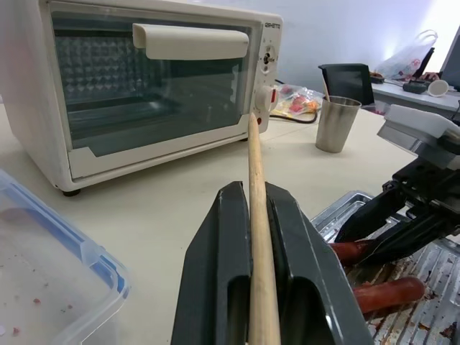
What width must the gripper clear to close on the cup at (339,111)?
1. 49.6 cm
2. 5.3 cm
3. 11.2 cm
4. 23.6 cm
2. 5.3 cm
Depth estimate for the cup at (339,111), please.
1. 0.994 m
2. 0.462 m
2. 0.462 m
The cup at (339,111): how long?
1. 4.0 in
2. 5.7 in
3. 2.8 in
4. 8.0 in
1. 4.0 in
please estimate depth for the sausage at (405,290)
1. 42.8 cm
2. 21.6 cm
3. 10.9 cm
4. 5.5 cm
2. 21.6 cm
